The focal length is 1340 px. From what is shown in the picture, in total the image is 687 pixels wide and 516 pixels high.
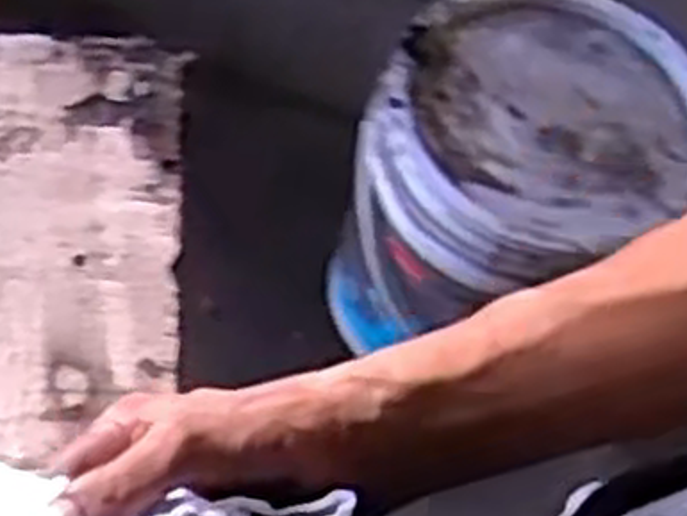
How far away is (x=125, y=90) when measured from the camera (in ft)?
2.257

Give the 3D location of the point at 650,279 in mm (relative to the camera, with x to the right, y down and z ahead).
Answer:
(101, 7, 483)

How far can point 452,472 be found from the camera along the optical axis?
50.0cm

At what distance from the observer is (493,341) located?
485 millimetres

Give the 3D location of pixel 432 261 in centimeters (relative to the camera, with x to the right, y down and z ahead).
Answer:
(8.2, 0.3, 134.2)

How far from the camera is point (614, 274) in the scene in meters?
0.489

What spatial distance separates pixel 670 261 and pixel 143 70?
12.32 inches

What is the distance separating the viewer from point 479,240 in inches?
49.71

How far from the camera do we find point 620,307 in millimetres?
482

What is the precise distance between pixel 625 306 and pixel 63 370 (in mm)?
253

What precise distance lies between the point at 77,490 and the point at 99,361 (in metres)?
0.161

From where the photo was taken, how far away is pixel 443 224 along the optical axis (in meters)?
1.281

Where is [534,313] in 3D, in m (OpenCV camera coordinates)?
(0.064, 0.019, 0.489)

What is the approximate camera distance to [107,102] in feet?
2.243

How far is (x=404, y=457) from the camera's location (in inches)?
19.18
